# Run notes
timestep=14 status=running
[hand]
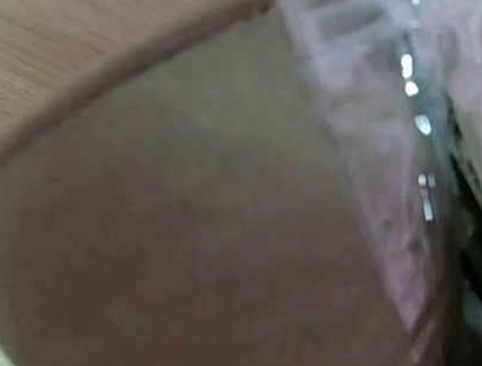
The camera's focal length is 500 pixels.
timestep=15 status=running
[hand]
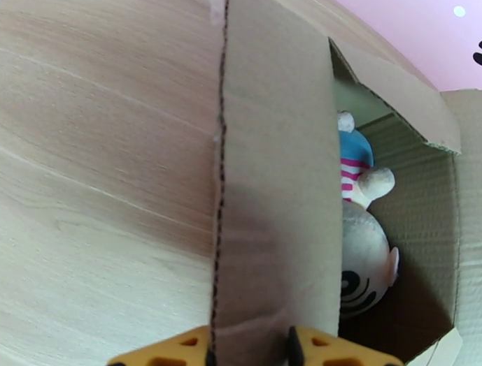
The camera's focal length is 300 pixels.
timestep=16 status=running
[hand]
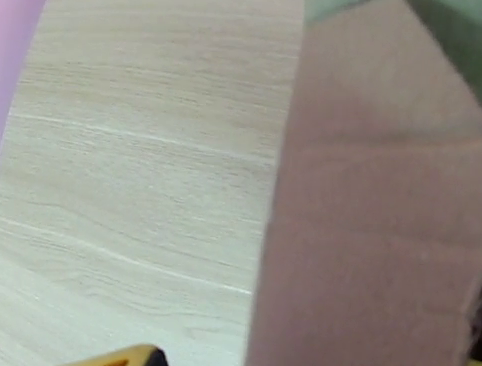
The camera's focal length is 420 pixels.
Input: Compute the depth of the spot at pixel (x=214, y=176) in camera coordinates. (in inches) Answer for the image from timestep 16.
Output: 11.7
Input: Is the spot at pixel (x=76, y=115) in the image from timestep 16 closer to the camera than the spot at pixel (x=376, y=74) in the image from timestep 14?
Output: No.
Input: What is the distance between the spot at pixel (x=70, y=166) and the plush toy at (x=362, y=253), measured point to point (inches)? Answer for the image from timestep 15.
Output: 9.7
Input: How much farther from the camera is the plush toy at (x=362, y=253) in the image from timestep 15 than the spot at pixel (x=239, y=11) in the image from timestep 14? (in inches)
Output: 4.8
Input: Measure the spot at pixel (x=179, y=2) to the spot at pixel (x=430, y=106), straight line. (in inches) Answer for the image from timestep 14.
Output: 7.3
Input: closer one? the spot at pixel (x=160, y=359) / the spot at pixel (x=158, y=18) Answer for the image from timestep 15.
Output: spot at pixel (x=160, y=359)
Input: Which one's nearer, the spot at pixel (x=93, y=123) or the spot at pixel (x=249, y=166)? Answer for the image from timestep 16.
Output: spot at pixel (x=249, y=166)
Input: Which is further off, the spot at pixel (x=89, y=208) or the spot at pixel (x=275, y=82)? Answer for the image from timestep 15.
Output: spot at pixel (x=89, y=208)
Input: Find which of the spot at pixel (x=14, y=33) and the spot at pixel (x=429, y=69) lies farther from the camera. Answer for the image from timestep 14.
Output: spot at pixel (x=14, y=33)
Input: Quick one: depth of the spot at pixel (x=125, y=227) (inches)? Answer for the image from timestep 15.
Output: 9.3
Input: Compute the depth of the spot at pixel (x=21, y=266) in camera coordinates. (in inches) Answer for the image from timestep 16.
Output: 13.6
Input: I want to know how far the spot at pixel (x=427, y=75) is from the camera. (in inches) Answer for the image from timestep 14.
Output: 2.9
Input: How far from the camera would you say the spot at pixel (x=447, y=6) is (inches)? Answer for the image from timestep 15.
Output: 12.5
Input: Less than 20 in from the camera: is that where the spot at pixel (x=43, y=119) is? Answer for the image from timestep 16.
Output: Yes.
